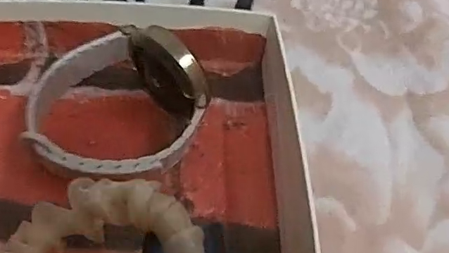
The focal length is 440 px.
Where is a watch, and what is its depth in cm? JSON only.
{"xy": [169, 71], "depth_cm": 17.2}
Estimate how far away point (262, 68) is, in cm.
21.3
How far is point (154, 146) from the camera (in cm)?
18.4
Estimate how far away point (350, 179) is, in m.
0.18
